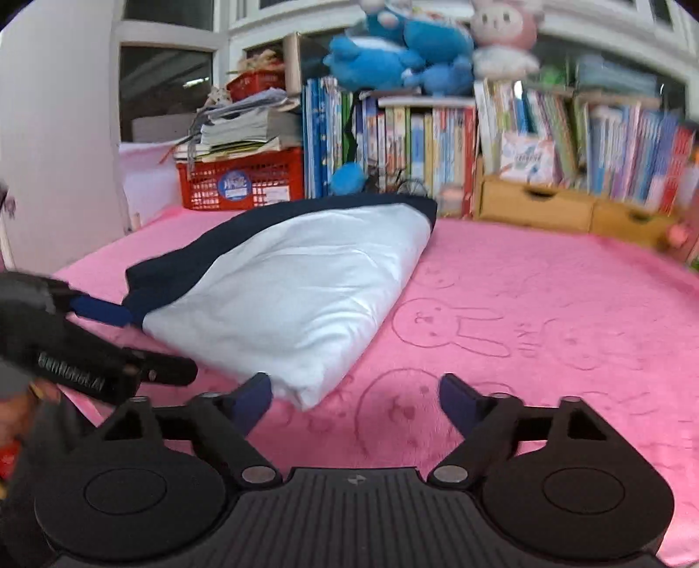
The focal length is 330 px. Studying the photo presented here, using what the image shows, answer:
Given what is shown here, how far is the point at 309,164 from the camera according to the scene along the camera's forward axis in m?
0.652

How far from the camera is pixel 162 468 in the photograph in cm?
5.2

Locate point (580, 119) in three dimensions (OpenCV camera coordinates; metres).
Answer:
(0.478, -0.389, 0.490)

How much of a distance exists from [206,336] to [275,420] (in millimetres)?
80

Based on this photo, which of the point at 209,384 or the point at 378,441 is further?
the point at 209,384

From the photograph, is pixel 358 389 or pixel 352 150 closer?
pixel 358 389

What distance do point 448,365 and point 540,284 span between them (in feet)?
0.590

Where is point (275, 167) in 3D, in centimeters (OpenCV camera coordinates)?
(-18.0, -30.5, 67.9)

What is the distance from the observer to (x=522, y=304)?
263mm

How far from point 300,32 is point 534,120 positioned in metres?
0.685

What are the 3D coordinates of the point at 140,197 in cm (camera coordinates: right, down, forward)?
(-50.2, -24.4, 61.7)

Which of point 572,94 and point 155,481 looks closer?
point 155,481

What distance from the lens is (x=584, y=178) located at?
0.532 m

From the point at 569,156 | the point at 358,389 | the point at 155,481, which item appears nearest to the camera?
the point at 155,481

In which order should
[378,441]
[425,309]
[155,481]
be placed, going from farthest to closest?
[425,309]
[378,441]
[155,481]

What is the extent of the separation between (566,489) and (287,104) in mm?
718

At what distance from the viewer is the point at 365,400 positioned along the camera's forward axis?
0.560 feet

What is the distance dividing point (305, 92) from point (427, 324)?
60.1cm

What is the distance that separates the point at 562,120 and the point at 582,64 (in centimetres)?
19.4

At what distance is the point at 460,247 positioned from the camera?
40.1cm

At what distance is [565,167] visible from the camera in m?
0.520

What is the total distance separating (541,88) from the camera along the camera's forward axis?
50.0cm

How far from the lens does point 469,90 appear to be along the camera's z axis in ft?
1.816
